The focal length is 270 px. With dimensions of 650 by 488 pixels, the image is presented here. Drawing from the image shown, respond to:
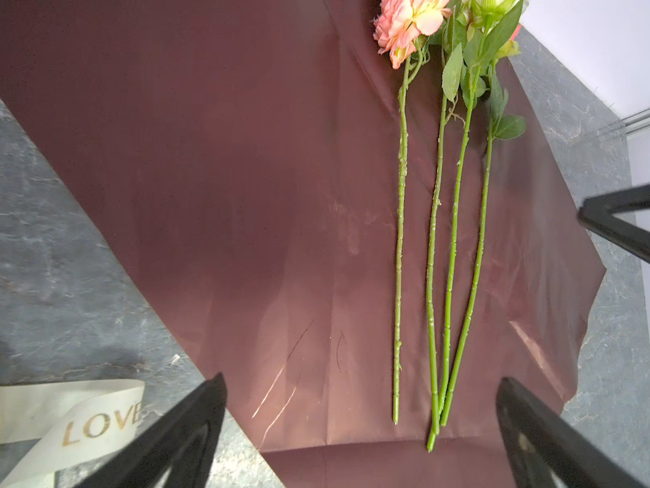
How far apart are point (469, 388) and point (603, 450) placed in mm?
293

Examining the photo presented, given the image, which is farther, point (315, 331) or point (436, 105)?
point (436, 105)

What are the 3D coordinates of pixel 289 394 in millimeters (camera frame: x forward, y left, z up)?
(210, 25, -105)

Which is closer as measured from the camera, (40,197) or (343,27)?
(40,197)

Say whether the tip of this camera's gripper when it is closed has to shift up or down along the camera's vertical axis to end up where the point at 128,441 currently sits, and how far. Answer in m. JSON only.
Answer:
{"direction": "down", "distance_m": 0.046}

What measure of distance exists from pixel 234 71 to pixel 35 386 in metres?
0.224

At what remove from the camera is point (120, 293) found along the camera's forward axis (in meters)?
0.182

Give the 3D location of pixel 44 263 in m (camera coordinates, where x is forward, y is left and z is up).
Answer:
(0.172, 0.156, -0.010)

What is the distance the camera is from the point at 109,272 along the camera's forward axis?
0.182 m

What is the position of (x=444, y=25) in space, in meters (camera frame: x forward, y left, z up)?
(0.296, -0.138, 0.233)

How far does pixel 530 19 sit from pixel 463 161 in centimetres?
33.3

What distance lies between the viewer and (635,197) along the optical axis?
17.3cm

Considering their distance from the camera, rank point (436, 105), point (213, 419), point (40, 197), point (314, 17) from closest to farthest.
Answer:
point (213, 419) → point (40, 197) → point (314, 17) → point (436, 105)

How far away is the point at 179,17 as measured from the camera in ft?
0.711

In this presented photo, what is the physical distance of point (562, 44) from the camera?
452 millimetres

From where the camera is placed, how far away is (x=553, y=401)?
0.327 m

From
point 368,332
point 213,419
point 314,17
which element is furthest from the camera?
point 314,17

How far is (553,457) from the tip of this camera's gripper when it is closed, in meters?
0.057

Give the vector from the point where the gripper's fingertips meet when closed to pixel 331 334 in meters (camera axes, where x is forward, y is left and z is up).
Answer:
(0.134, 0.002, -0.020)

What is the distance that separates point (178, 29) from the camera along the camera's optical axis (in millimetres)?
215

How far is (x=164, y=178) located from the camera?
0.199 meters

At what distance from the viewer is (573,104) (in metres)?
0.460

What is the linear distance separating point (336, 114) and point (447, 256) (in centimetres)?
17.9

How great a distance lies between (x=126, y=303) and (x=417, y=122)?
0.979ft

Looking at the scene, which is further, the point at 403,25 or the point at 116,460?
the point at 403,25

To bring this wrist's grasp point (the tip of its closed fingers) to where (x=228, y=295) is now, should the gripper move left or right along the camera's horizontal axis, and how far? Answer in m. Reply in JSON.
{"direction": "left", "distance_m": 0.076}

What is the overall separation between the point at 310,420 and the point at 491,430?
211mm
